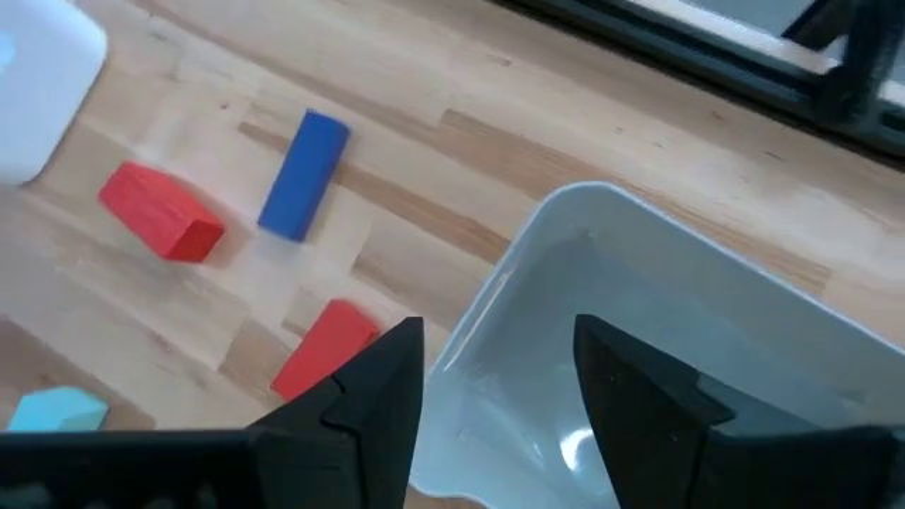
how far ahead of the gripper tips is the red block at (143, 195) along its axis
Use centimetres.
Approximately 16.1cm
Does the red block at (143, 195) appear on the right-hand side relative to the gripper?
No
